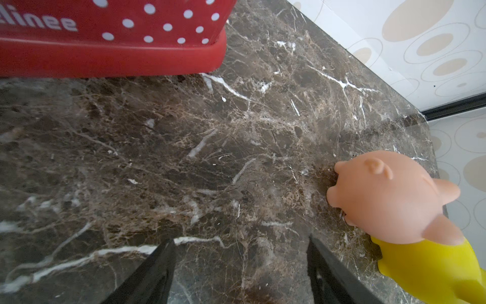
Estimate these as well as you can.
How far away along the pointing direction is the peach-pink pig at (389, 194) from the gripper fingertips?
About 8.8 centimeters.
How far does the camera sit from the yellow pig at (431, 265)?
About 22.4 centimeters.
Relative to the TCP, is the yellow pig at (431, 265) off to the right?
Yes.
For alignment with the yellow pig at (431, 265), how much vertical motion in the tool frame does the gripper need?
Down 13.9 centimeters.
hmm, the peach-pink pig at (389, 194)... left of my hand or right?
Right.
